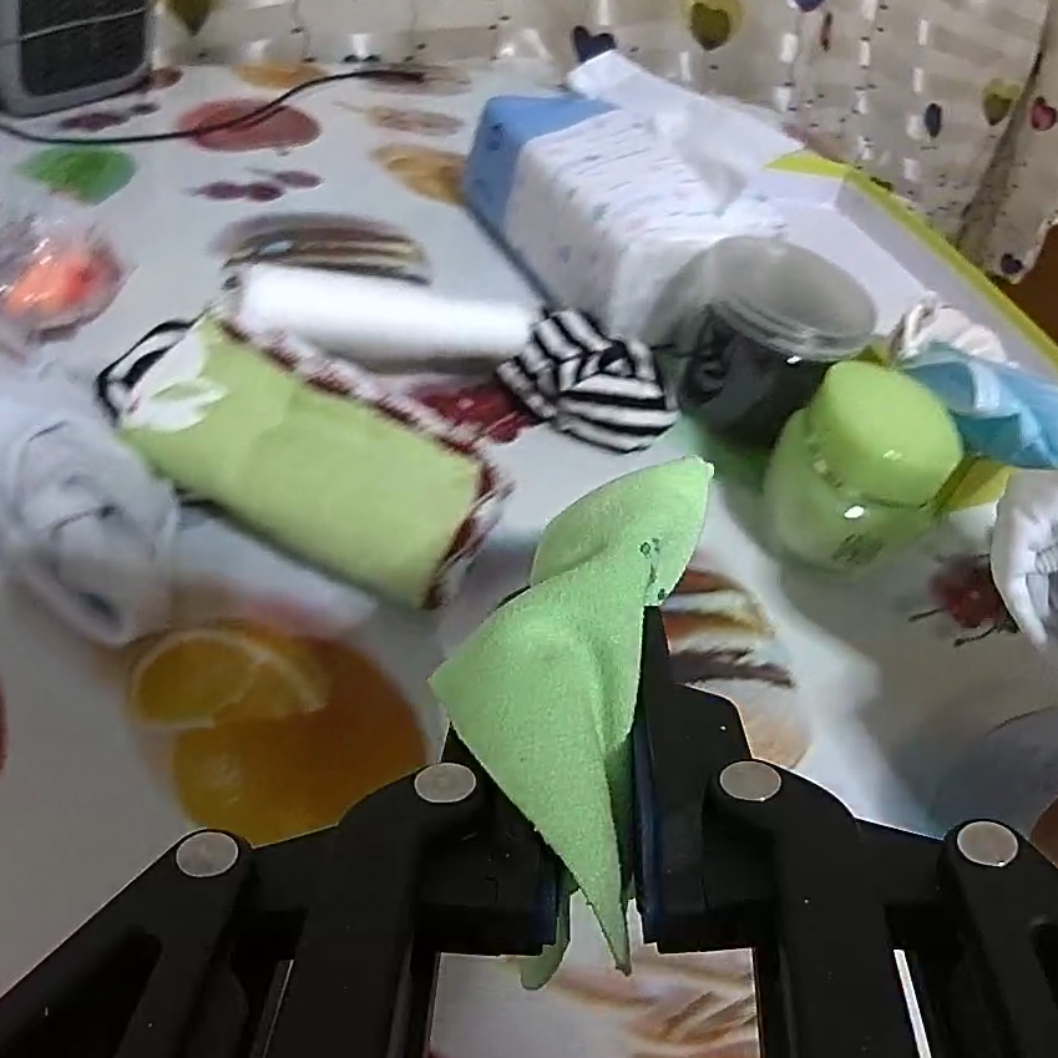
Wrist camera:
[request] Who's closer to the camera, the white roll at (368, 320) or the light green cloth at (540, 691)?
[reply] light green cloth
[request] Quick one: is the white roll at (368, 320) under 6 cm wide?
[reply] yes
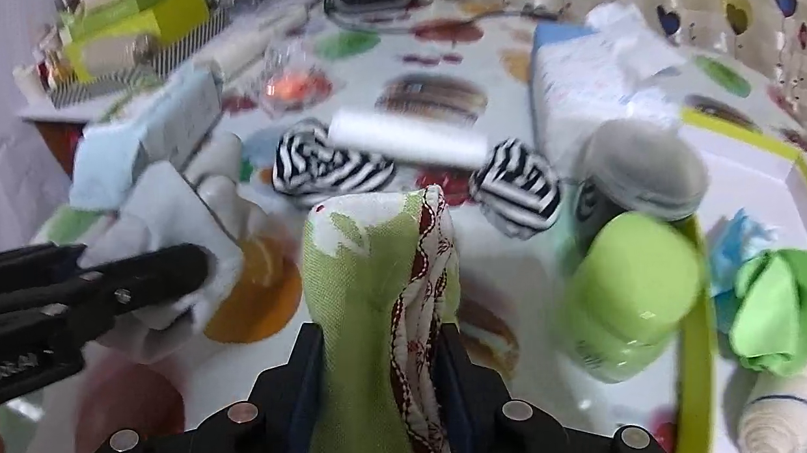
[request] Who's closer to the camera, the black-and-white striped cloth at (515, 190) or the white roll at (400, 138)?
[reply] black-and-white striped cloth
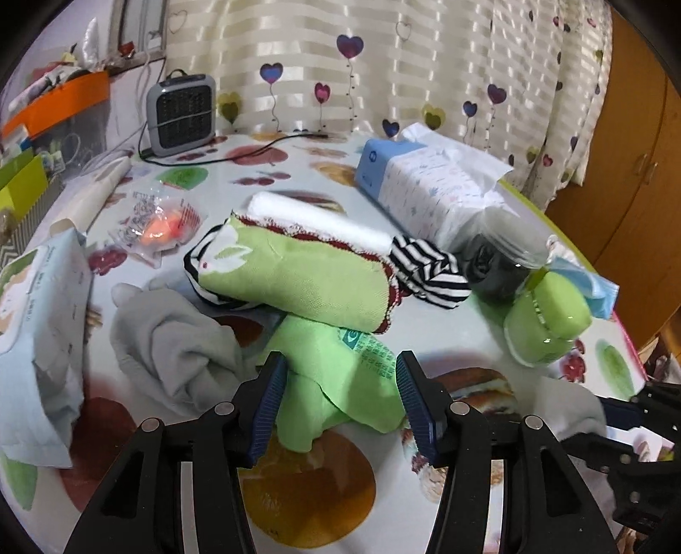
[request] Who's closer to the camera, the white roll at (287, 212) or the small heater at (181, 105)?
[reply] white roll
